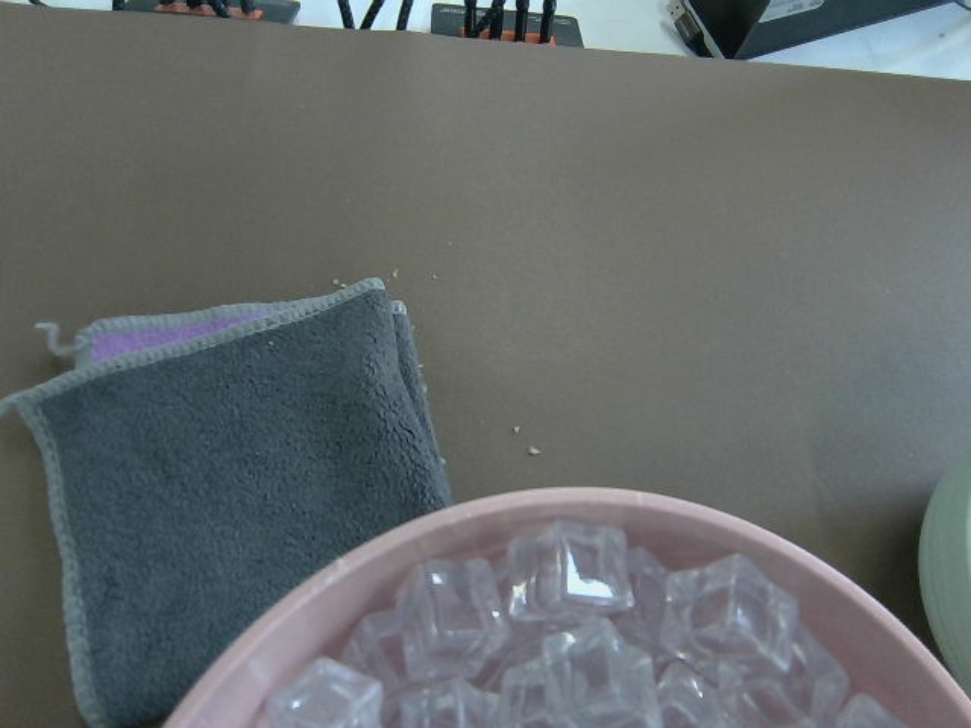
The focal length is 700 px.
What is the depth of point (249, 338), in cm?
25.2
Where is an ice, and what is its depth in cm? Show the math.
Position in the image: (331, 696)
Edges: (276, 693), (381, 693)
Span in pixels = 381 − 276 = 105 px
True span ≈ 2.5 cm
Distance = focal length × true span ÷ span in pixels = 700 × 2.5 ÷ 105 = 16.7 cm
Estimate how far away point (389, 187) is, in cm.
29.2
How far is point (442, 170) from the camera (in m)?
0.298
